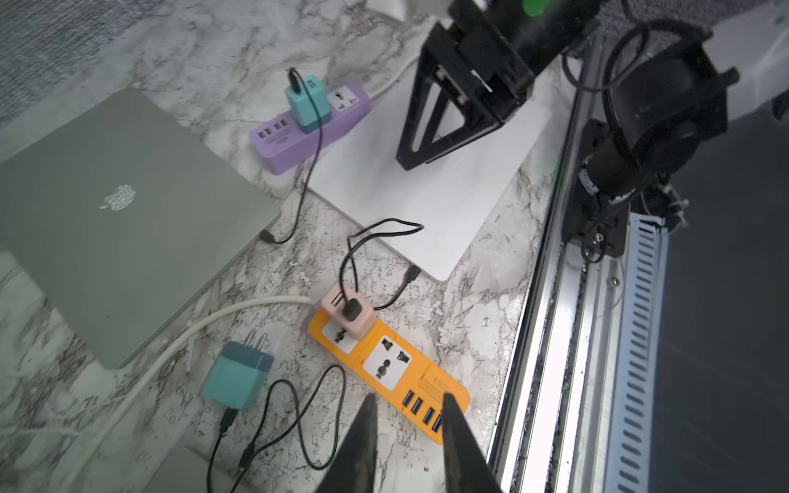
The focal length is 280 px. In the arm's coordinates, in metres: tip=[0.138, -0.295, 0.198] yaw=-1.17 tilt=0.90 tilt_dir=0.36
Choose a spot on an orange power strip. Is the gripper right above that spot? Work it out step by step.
Orange power strip: pixel (384, 363)
Where the gripper would land: (392, 394)
Offset right in the picture: about -0.008 m
Offset up in the picture: about 0.023 m
Picture right, in the arm's axes = (cos(yaw), sin(yaw)) = (cos(-1.17), sin(-1.17)) = (0.390, -0.921)
Picture up, in the arm's axes = (-sin(yaw), cos(yaw)) = (0.921, 0.390)
Move = offset right * picture right + offset up * picture up = -0.008 * (0.390, -0.921) + 0.023 * (0.921, 0.390) = (0.018, 0.016) m
Target = tip + move = (0.138, -0.295) + (0.018, 0.016) = (0.156, -0.279) m
Distance to move = sqrt(0.018^2 + 0.016^2) = 0.024 m
Lined up (within 0.02 m)? 0.024 >= 0.02, so no
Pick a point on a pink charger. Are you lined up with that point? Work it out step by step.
Pink charger: pixel (363, 324)
Where the gripper would land: (392, 394)
Offset right in the picture: about -0.025 m
Offset up in the picture: about 0.048 m
Picture right, in the arm's axes = (cos(yaw), sin(yaw)) = (cos(-1.17), sin(-1.17)) = (0.390, -0.921)
Picture up, in the arm's axes = (-sin(yaw), cos(yaw)) = (0.921, 0.390)
Move = offset right * picture right + offset up * picture up = -0.025 * (0.390, -0.921) + 0.048 * (0.921, 0.390) = (0.034, 0.042) m
Target = tip + move = (0.138, -0.295) + (0.034, 0.042) = (0.172, -0.253) m
Distance to move = sqrt(0.034^2 + 0.042^2) = 0.054 m
Lined up (within 0.02 m)? 0.054 >= 0.02, so no
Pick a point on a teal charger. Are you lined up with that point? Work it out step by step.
Teal charger: pixel (308, 104)
Where the gripper would land: (392, 394)
Offset right in the picture: about -0.101 m
Offset up in the picture: about 0.281 m
Picture right, in the arm's axes = (cos(yaw), sin(yaw)) = (cos(-1.17), sin(-1.17)) = (0.390, -0.921)
Picture up, in the arm's axes = (-sin(yaw), cos(yaw)) = (0.921, 0.390)
Move = offset right * picture right + offset up * picture up = -0.101 * (0.390, -0.921) + 0.281 * (0.921, 0.390) = (0.219, 0.203) m
Target = tip + move = (0.138, -0.295) + (0.219, 0.203) = (0.357, -0.092) m
Distance to move = sqrt(0.219^2 + 0.203^2) = 0.299 m
Lined up (within 0.02 m)? 0.299 >= 0.02, so no
